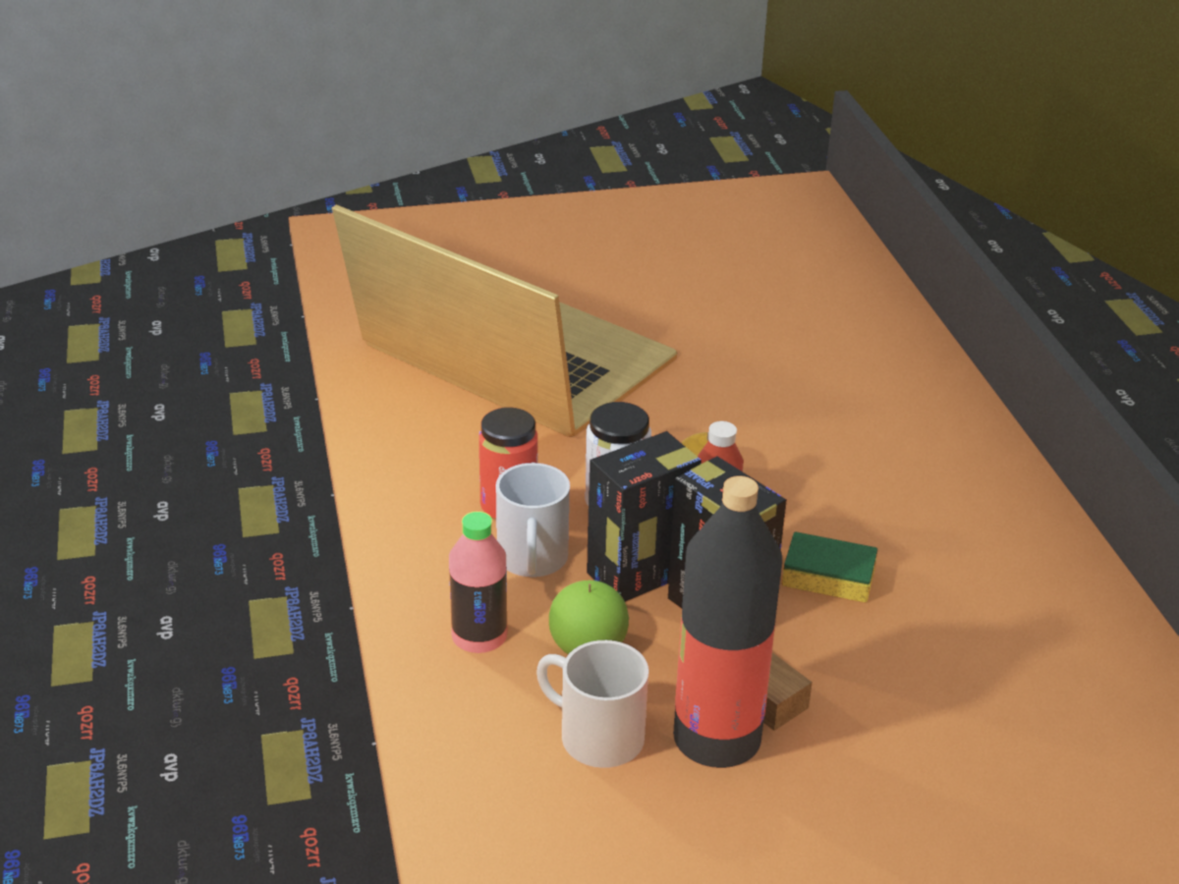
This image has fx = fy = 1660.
camera to the laptop at (488, 328) longer than camera to the mug at (600, 719)?

Yes.

which is nearer, the box at (635, 513) or the bottle at (727, 632)

The bottle.

From the camera's point of view, is the point at (784, 574) more than 4 m away?

No.

Compute the depth of the point at (853, 536) in camera coordinates. Use meters. Roughly is fine.

Around 1.9 m.

Where along the depth axis is the point at (167, 385), counting from the camera? Use meters. Roughly is fine.

Around 3.7 m.

Let me know the depth of the point at (743, 685). Use meters. Roughly is fine.

Around 1.6 m.

